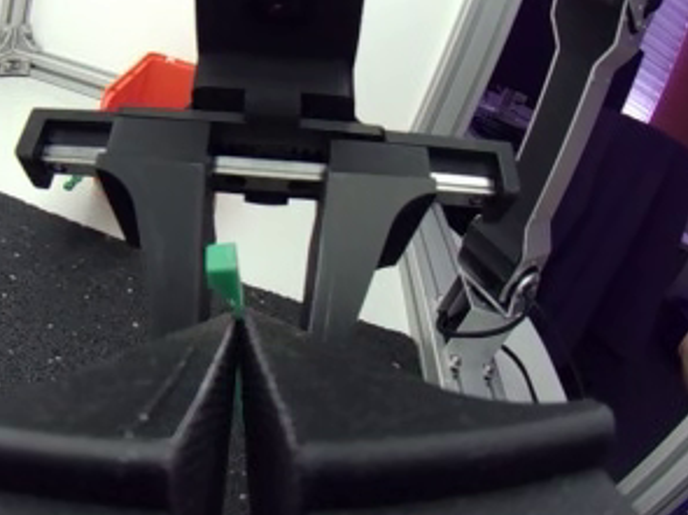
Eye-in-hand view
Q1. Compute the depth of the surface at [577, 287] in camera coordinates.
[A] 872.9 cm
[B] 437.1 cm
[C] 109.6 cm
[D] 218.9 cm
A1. C

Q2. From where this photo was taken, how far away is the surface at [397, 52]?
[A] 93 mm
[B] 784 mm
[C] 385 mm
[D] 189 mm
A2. B

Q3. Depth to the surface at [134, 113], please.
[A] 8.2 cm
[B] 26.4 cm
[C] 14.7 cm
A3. C

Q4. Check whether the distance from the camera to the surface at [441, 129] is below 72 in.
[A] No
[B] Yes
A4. B

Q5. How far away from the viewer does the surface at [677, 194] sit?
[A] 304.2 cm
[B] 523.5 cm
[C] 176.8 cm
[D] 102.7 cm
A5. D

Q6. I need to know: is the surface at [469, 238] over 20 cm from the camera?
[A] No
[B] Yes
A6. B

